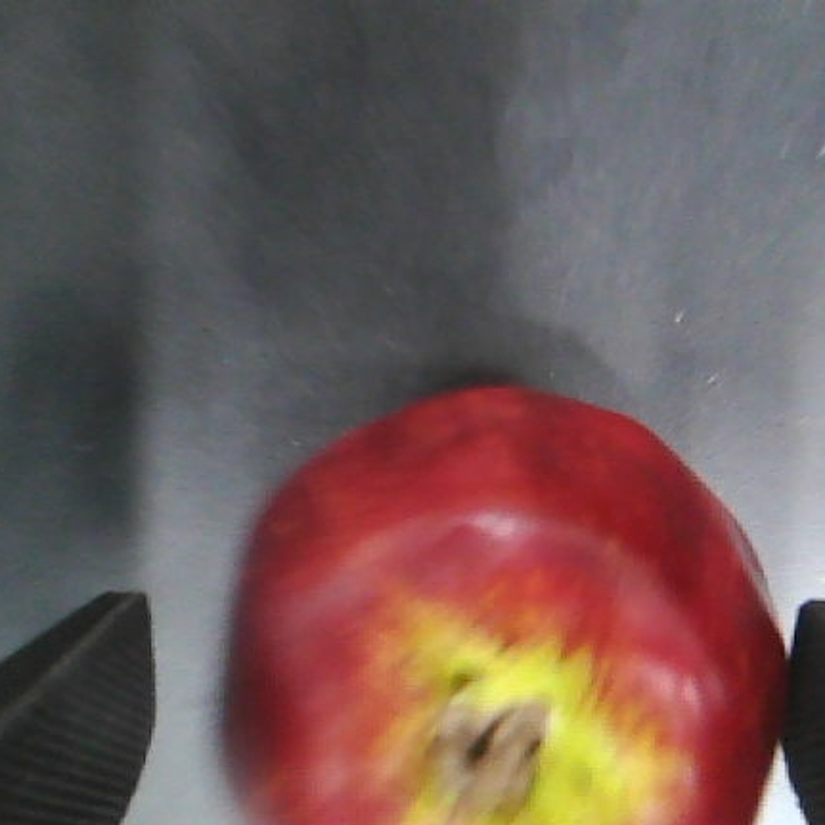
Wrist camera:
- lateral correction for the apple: right 0.2 cm
